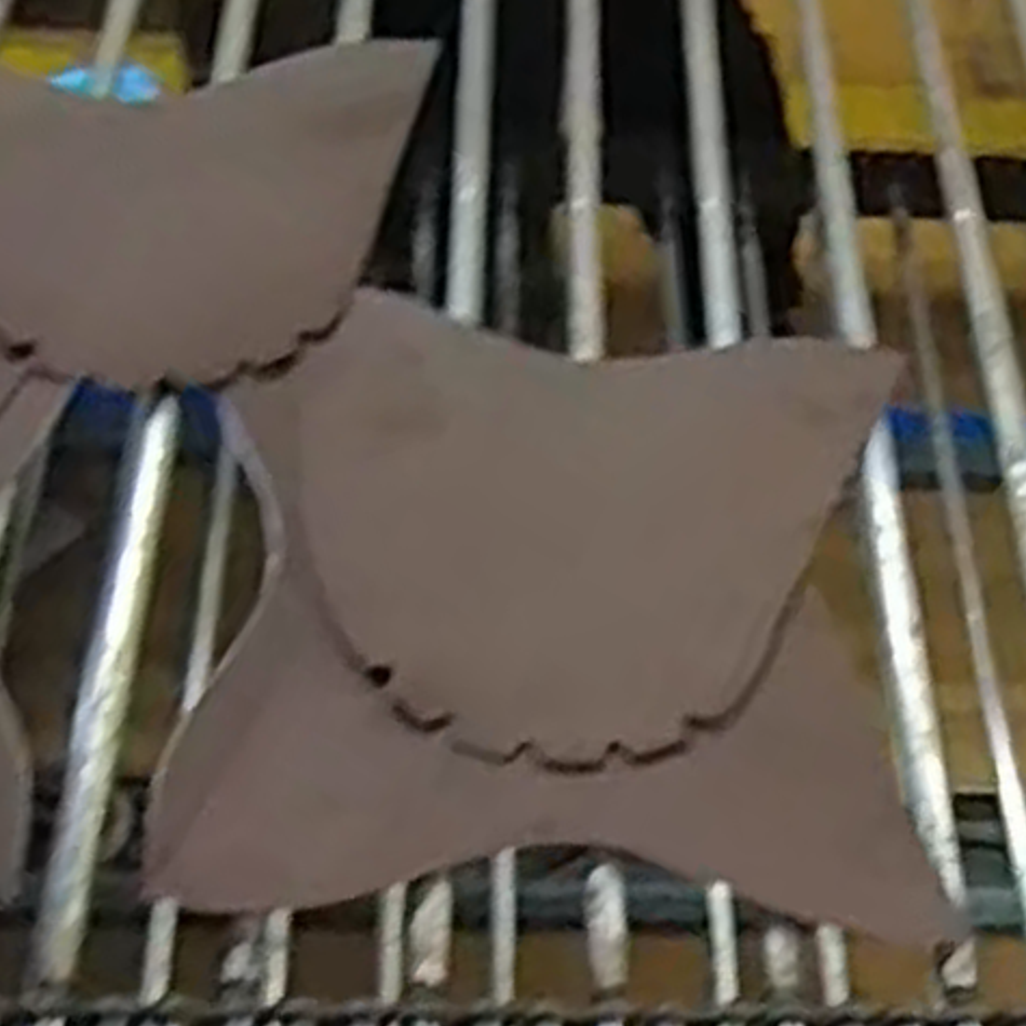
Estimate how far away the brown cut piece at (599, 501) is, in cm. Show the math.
Edge pixels: (222, 395), (891, 391)
True size ~ 25.7 cm
Size in the image = sqrt((891 - 222)**2 + (395 - 391)**2) = 669 px
Focal length ~ 1690 px
Depth = focal length * true size / size in the image = 1690 * 25.7 / 669 = 64.9 cm
